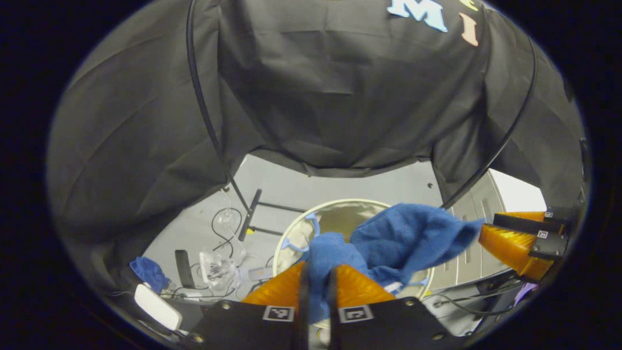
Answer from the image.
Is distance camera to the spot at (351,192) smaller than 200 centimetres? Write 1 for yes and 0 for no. 1
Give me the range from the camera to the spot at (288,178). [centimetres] 108.5 centimetres
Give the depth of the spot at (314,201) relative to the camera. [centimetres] 102.9 centimetres
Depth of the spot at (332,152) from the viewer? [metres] 1.023 metres
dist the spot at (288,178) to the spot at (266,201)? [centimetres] 20.3 centimetres
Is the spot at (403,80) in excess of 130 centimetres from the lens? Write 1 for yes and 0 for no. 0
